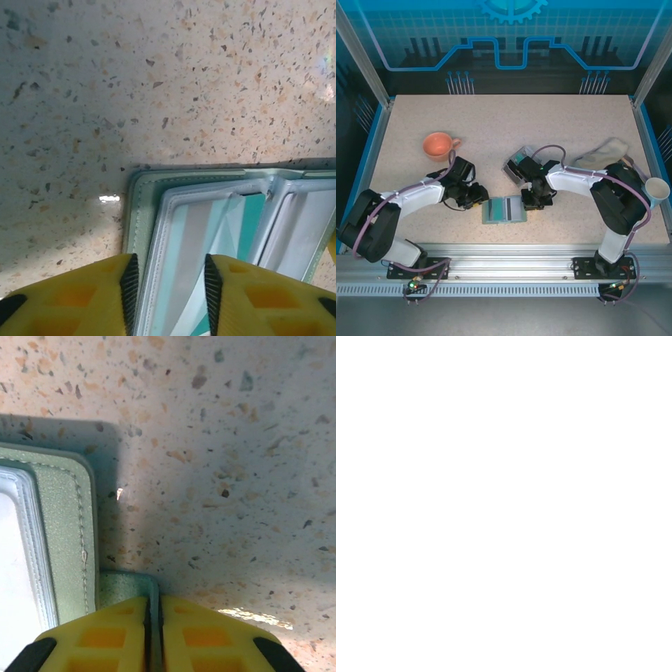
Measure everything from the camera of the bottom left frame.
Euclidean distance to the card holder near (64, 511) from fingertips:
4.5 centimeters
